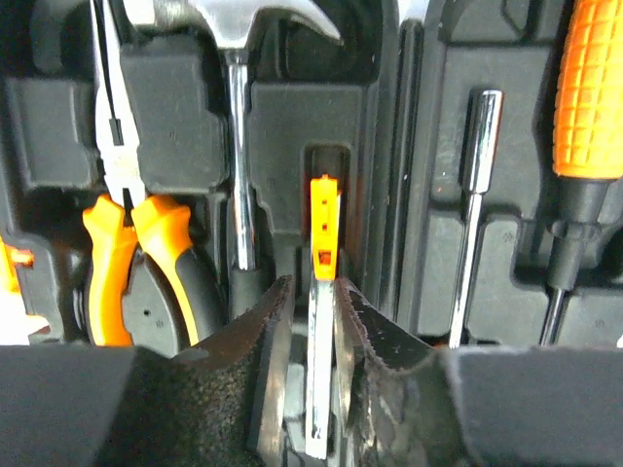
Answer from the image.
Someone sees this photo reflected in a mirror. Which half, left or right, should they look at to find the orange handle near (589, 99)?
left

Going sideways from the right border of the picture to the orange handle, would the path cross the orange latch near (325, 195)'s horizontal position?
no

